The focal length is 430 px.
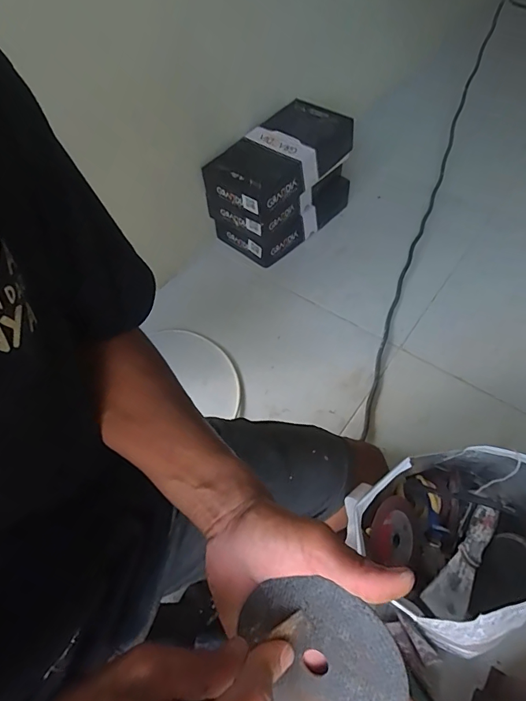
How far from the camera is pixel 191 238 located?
1.00m

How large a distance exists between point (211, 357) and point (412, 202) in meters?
0.65

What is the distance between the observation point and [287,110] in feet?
3.09

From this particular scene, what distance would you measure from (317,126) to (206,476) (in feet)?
2.75

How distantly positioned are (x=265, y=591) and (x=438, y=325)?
0.80 metres

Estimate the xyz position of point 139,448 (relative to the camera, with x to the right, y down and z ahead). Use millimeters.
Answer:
(-97, 77, 339)

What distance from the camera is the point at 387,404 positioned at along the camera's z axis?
769mm

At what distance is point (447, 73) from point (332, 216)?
454 millimetres

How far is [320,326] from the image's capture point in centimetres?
87.1

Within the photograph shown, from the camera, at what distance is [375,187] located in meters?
1.11

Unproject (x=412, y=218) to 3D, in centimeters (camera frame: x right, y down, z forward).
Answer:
(36.7, -32.3, 105.1)

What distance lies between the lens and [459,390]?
76.2 cm

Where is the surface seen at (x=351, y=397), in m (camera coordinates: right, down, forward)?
(0.160, 0.085, 0.778)

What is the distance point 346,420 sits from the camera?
29.86 inches

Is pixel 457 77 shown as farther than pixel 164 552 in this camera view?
Yes

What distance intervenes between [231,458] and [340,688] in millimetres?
153

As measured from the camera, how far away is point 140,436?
342 mm

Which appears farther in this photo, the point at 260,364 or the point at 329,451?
the point at 260,364

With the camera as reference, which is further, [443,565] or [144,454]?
[443,565]

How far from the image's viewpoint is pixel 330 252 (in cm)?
100.6

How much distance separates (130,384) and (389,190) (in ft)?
3.09

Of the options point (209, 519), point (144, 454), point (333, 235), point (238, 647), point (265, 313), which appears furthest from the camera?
point (333, 235)

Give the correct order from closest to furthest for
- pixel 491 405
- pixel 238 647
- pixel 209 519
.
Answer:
pixel 238 647, pixel 209 519, pixel 491 405
